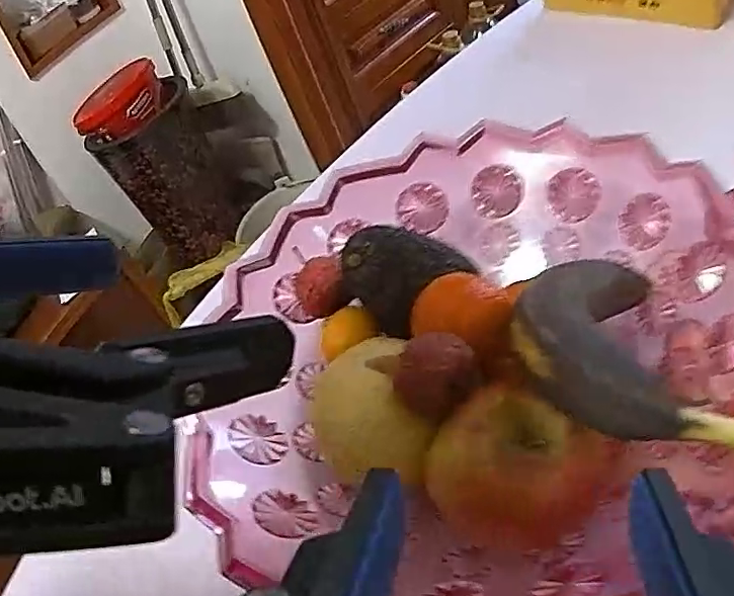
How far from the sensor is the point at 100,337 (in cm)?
124.4

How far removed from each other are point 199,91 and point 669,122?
122.5cm

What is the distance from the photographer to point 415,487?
246 mm

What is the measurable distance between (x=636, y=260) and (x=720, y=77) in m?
0.246

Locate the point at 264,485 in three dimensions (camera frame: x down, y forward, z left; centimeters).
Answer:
(8.0, 26.1, 4.7)

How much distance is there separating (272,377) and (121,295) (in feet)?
4.018

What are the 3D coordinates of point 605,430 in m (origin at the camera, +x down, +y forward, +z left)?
(0.041, 0.176, -0.072)

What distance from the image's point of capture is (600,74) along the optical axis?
455 mm

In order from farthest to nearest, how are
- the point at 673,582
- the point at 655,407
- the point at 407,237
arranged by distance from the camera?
the point at 407,237 > the point at 655,407 > the point at 673,582

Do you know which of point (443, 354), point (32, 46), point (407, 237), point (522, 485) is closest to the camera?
point (522, 485)

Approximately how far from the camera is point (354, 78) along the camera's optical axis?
1.402 m

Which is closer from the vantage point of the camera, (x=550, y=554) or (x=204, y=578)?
(x=550, y=554)

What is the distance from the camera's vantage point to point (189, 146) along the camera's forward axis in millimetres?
1283

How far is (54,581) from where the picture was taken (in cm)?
32.4

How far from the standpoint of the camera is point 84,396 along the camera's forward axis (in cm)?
10.9

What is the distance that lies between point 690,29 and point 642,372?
44.2 centimetres

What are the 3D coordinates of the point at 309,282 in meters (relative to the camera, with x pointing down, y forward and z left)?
(-0.008, 0.312, 0.029)

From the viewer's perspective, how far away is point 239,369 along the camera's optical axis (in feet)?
0.441

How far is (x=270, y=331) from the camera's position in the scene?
14.7cm

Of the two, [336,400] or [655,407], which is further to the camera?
[336,400]

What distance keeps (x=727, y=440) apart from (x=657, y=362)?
10.4cm

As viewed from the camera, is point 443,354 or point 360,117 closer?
point 443,354

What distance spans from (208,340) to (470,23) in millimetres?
1652
